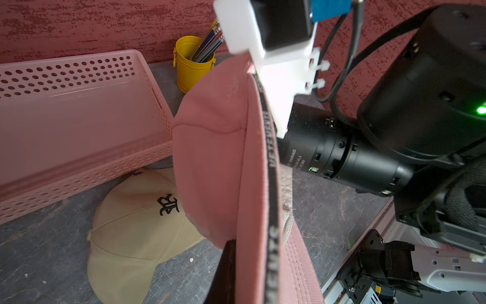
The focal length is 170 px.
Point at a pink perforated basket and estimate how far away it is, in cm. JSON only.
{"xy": [86, 116], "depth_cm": 39.7}
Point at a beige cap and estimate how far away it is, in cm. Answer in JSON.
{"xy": [135, 239], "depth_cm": 27.0}
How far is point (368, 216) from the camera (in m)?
0.53
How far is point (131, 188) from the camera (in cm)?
31.5
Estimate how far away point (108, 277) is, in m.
0.25
